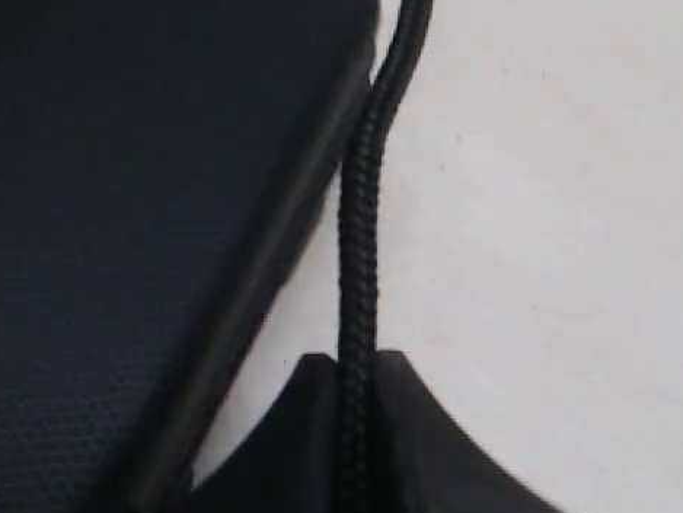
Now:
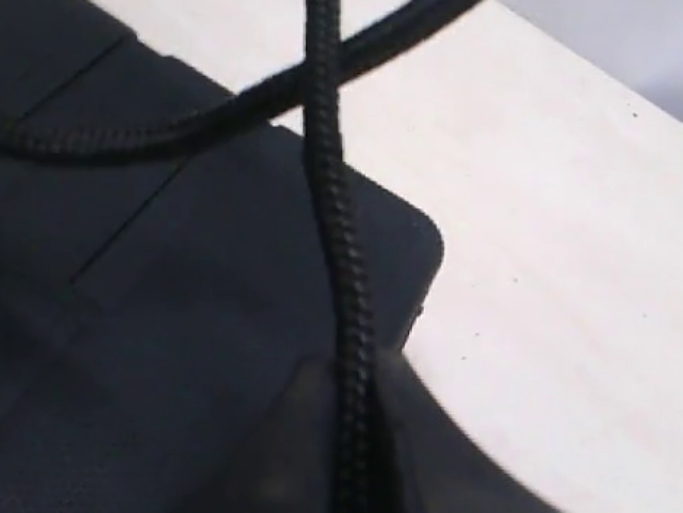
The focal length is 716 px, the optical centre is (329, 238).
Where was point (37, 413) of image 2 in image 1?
out of view
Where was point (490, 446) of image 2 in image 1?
[477, 266]
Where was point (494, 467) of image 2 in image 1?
on the gripper
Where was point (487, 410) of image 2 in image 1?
[473, 226]
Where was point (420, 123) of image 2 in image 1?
out of view
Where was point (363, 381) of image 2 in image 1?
on the gripper
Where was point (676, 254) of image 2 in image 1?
out of view
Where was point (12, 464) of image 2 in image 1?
out of view
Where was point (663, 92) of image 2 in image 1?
out of view
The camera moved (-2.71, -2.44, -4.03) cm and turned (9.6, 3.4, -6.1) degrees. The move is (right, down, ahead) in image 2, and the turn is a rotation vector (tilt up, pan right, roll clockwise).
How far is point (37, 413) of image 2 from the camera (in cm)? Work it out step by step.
Same point in image 1: out of view, so can't triangulate
Depth by eye ≈ 14.9 cm
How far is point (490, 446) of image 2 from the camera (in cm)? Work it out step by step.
Same point in image 1: (477, 266)
Lens distortion: small
With the camera's turn undone = (477, 266) rotated by (-9.6, -3.4, 6.1) degrees = (426, 401)
Disparity in x = 426 - 490 = -64 px
Pixels from centre = 426 - 329 = 97 px
Depth = (focal length · move right - pixels from centre · move ahead) / disparity = (716 · (-2.71) - 97 · (-4.03)) / (-64) = (-1940.36 - (-390.91)) / (-64) = -1549.45 / (-64) = 24.2 cm
